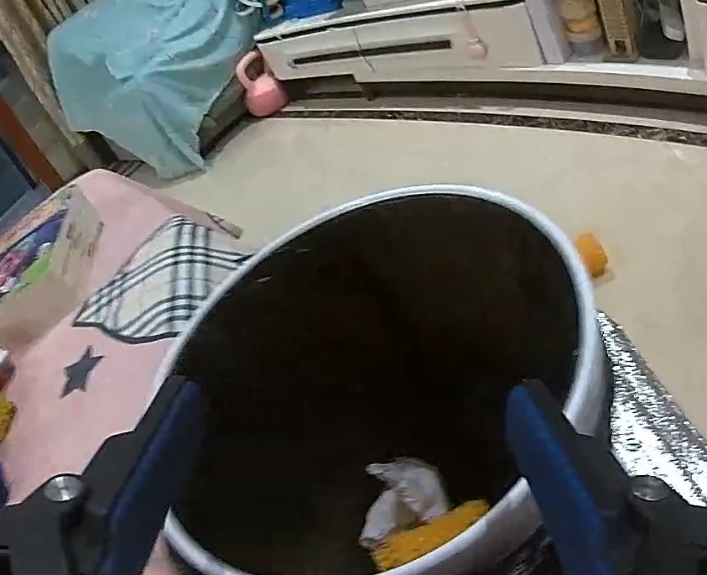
Query: How much distance separates the camera from pixel (x=351, y=6) in millimeters? Just the number.
Result: 1399
Query: i need the depth for pixel (x=118, y=336)
(in millimeters) Just the number.
Result: 333
Query: Pixel (x=502, y=561) and pixel (x=484, y=7): which of them is farther from the lens?
Result: pixel (x=484, y=7)
Query: Please identify which of pixel (x=140, y=157) and pixel (x=369, y=82) is nearest the camera.
Result: pixel (x=369, y=82)
Query: From where this photo was taken, how far away is pixel (x=7, y=534) in millimeters? Just the number.
Result: 65
Query: I'm wondering how far pixel (x=369, y=82) is from pixel (x=118, y=336). (in millimeters) Just the number.
Result: 1404
